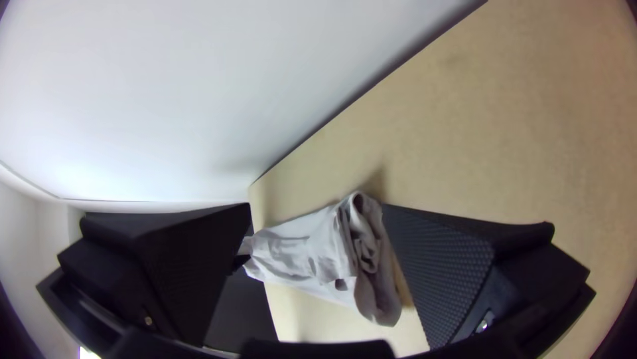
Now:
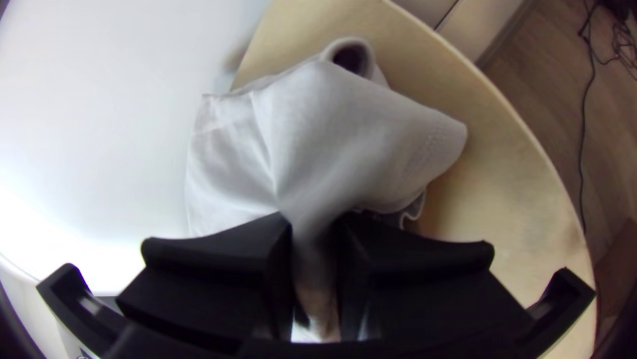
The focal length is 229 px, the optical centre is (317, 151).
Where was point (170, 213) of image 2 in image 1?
[305, 105]
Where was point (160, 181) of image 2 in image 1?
[341, 46]
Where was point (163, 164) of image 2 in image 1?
[369, 21]
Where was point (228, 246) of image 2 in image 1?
on the gripper
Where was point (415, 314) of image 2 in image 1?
on the gripper
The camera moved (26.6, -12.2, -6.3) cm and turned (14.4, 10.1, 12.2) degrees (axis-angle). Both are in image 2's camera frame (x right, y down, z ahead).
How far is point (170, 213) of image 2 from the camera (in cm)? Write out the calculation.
Match in image 1: (305, 105)
Lens distortion: too large to triangulate
Estimated depth ≈ 46.5 cm
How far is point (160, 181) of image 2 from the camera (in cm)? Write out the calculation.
Match in image 1: (341, 46)
Lens distortion: too large to triangulate
Estimated depth ≈ 36.7 cm
